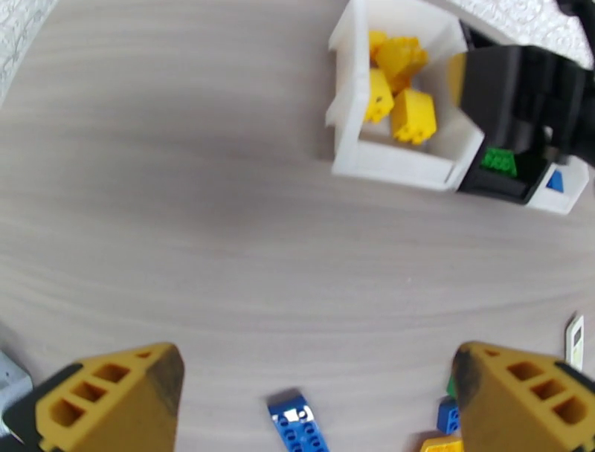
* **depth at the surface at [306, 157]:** 26 centimetres
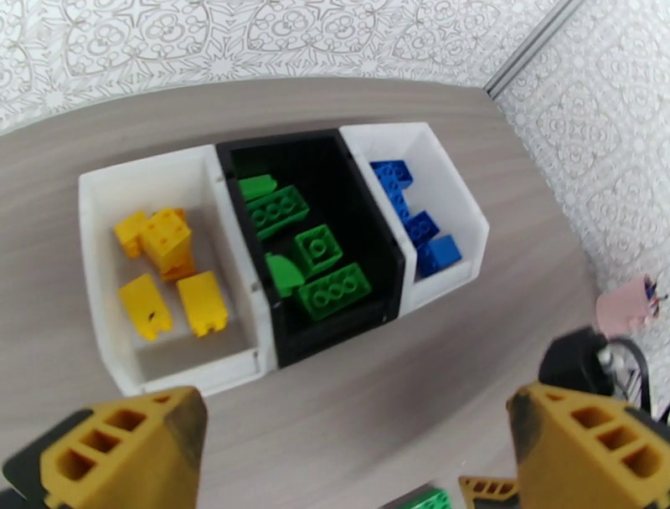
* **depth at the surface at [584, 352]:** 16 centimetres
